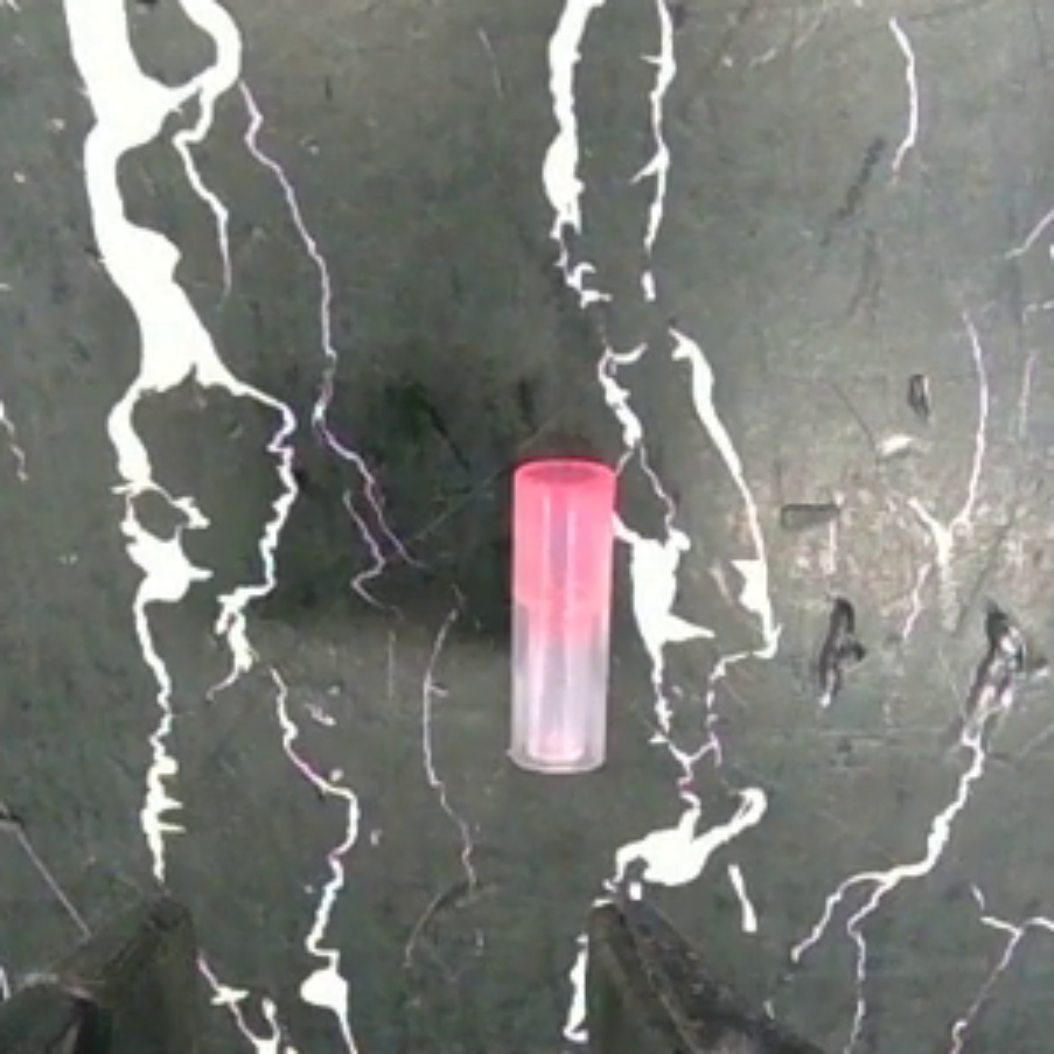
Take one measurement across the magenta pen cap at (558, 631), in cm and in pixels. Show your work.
Physical size ~ 4.0 cm
Edge pixels: (553, 772), (566, 461)
Apparent size = sqrt((566 - 553)**2 + (772 - 461)**2) = 311 px
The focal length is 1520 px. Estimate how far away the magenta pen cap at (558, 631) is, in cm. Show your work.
Depth = focal length * physical size / apparent size = 1520 * 4.0 / 311 = 19.5 cm
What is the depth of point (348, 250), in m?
0.183
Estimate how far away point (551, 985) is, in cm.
22.7
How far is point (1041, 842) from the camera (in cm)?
21.1
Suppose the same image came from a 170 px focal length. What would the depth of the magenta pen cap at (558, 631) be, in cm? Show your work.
Depth = focal length * physical size / apparent size = 170 * 4.0 / 311 = 2.2 cm
